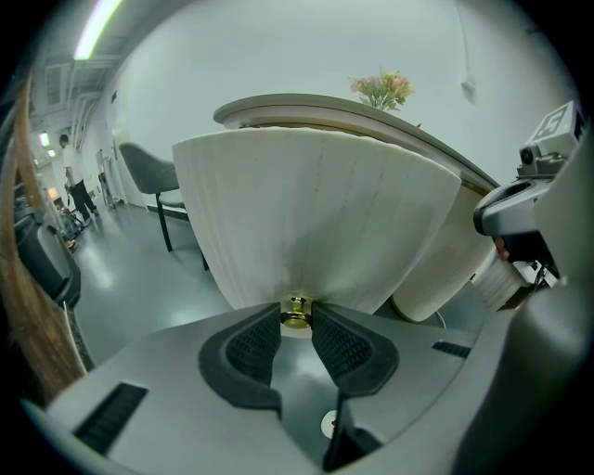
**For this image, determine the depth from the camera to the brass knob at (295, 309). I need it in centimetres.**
10 cm

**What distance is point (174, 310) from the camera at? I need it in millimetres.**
595 mm

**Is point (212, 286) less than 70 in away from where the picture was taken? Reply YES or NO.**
YES

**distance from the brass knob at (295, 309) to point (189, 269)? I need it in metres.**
1.06 m

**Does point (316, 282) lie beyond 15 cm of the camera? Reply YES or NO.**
NO

